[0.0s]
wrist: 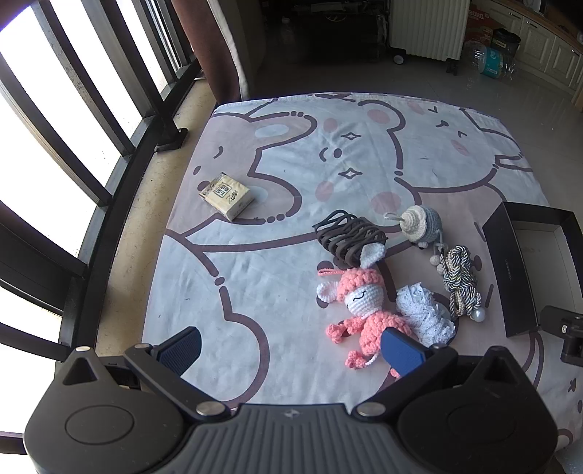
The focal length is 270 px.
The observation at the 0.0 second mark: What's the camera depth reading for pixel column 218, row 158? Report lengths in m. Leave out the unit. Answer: 0.472
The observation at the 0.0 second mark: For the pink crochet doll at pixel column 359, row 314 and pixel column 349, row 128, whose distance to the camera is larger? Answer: pixel column 349, row 128
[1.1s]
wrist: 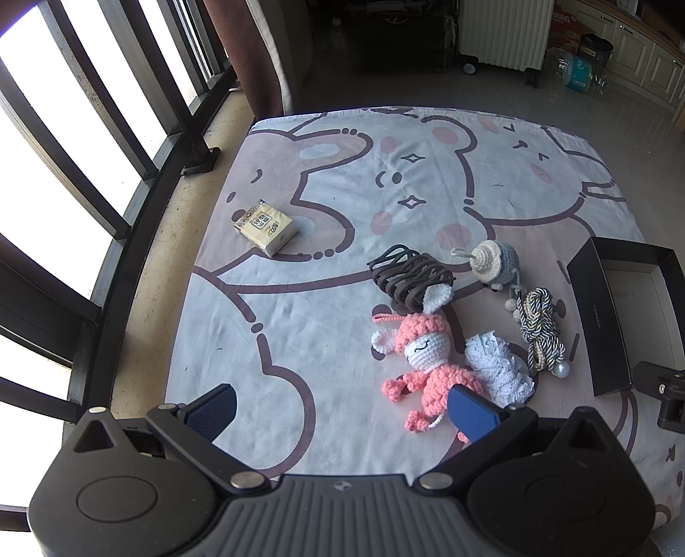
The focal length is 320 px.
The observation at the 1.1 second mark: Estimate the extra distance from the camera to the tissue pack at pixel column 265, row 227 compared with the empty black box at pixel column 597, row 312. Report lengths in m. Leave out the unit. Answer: 0.111
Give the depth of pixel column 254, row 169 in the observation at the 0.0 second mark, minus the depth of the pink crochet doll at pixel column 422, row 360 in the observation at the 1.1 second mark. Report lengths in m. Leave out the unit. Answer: 0.157
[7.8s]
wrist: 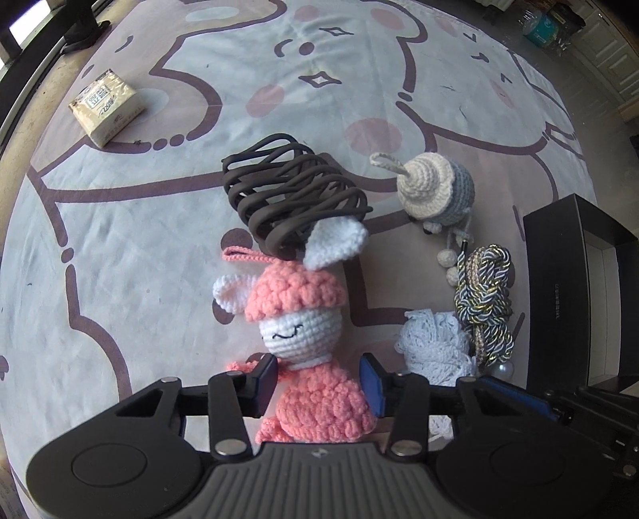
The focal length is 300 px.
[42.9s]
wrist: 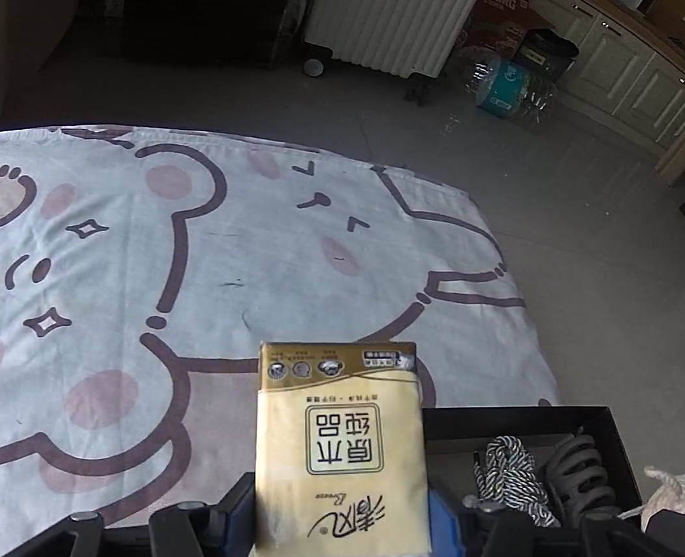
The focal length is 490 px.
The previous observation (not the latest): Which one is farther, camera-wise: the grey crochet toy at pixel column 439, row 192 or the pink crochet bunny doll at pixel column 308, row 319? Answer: grey crochet toy
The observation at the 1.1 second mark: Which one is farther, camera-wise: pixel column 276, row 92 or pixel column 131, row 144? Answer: pixel column 276, row 92
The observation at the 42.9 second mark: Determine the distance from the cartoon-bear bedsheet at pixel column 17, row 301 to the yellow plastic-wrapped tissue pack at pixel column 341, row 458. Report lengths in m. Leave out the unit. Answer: 0.301
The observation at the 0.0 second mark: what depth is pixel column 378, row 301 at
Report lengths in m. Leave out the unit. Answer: 0.284
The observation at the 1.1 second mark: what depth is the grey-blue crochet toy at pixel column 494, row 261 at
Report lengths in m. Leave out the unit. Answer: 0.308
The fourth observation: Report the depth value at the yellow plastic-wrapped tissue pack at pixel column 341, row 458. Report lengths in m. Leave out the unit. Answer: 0.131
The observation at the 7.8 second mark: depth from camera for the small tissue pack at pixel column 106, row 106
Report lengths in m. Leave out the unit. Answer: 0.162
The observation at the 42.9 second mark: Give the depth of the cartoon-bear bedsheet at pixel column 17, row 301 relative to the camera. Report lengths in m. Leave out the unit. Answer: 0.306
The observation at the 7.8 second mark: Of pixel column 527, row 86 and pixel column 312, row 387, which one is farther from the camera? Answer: pixel column 527, row 86
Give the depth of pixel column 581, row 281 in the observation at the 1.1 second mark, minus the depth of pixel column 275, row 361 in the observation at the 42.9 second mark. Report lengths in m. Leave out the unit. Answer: 0.165
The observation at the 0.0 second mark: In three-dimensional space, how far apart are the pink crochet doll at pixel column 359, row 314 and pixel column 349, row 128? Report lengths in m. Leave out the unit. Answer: 0.360
